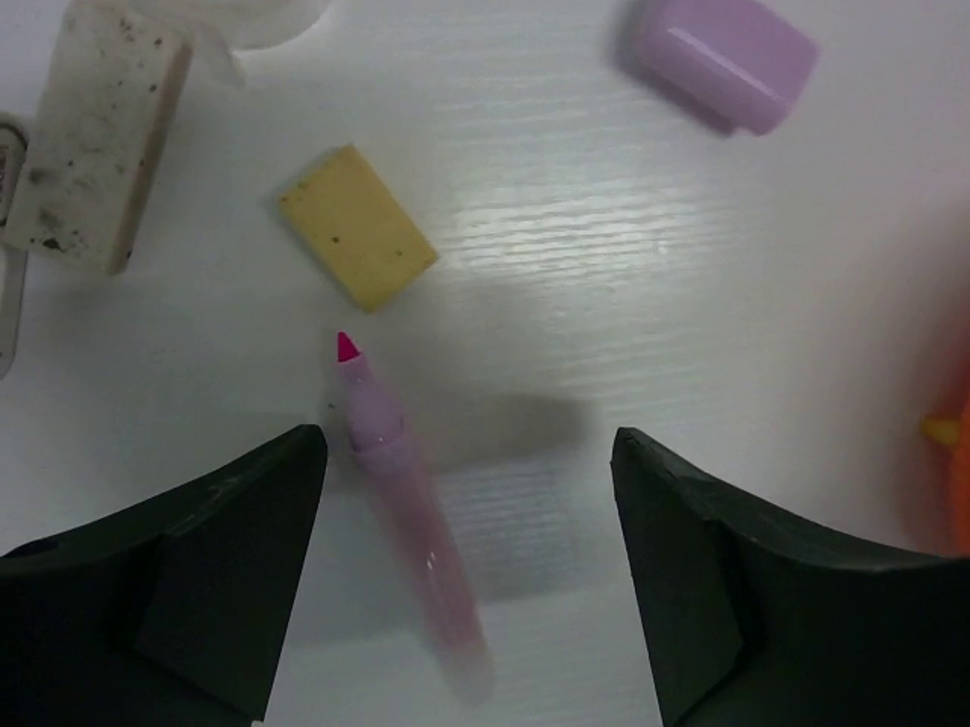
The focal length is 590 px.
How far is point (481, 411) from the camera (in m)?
0.160
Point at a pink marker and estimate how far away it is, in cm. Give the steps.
Position in the image: (402, 491)
Edges: (379, 514), (434, 490)
Apparent span = sqrt((434 - 379)**2 + (514 - 490)**2) = 60 px
Real span ~ 1.7 cm
Depth = focal length * real span / apparent span = 590 * 1.7 / 60 = 16.7 cm
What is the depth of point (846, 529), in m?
0.190
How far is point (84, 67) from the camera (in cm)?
11.7
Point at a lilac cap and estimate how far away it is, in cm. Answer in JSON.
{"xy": [732, 53], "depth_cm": 13.2}
